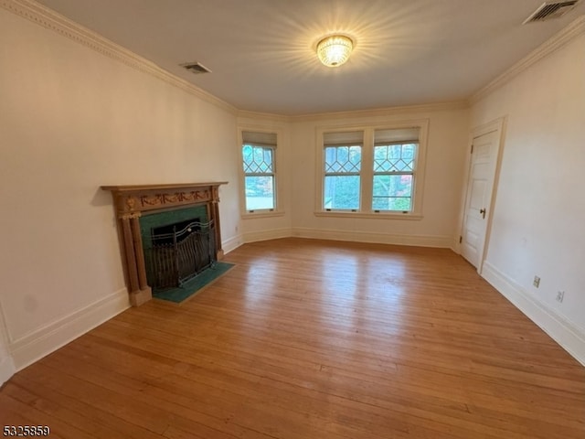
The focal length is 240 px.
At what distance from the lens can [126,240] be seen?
254cm

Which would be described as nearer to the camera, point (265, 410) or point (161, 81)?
point (265, 410)

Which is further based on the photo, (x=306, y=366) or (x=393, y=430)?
(x=306, y=366)

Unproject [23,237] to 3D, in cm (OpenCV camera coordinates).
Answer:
(-201, 13, 181)

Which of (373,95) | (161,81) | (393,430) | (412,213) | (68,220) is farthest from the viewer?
(412,213)

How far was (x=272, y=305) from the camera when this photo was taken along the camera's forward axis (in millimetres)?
2697

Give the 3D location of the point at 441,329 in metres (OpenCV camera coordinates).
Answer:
(1.37, 1.01, 2.23)

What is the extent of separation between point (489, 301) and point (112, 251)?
413cm

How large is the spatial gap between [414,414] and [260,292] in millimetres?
1934

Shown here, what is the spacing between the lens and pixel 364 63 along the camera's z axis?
2711mm

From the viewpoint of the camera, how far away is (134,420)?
1.42 metres

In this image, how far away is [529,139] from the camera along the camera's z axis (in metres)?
2.60

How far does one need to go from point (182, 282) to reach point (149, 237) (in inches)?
28.7

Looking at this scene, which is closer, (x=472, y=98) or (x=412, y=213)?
(x=472, y=98)

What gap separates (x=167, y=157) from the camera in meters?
3.13

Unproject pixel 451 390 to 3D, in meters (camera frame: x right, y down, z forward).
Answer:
(1.05, 1.13, 1.60)

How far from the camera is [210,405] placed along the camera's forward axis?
1.52 meters

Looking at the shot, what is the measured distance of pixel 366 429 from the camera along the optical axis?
1361 millimetres

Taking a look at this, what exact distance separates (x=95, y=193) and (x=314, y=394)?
2540 mm

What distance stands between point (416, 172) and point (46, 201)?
517 centimetres

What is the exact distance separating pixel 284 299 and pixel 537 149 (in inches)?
122

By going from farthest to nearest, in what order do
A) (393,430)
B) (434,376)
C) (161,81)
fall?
(161,81) > (434,376) > (393,430)

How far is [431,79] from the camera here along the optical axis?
318 centimetres
